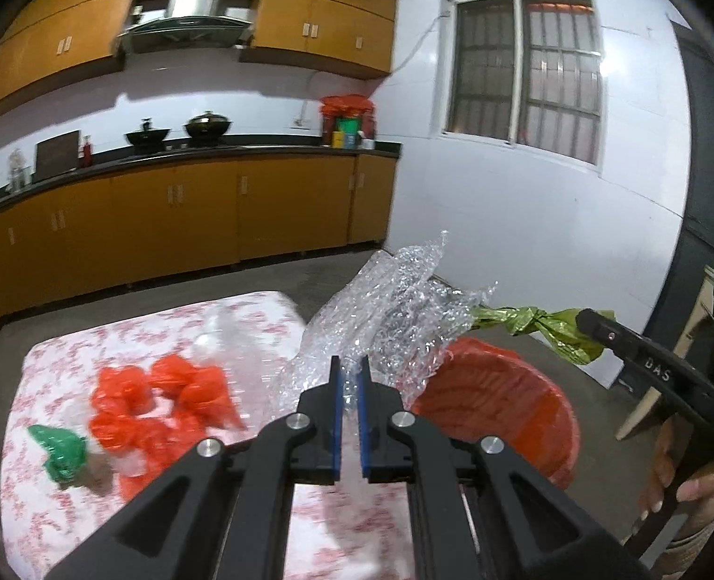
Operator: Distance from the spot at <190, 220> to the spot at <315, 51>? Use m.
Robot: Close to 1.40 m.
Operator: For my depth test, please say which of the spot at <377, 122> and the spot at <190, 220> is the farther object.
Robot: The farther one is the spot at <377, 122>.
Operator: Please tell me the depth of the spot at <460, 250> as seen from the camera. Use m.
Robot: 1.74 m.
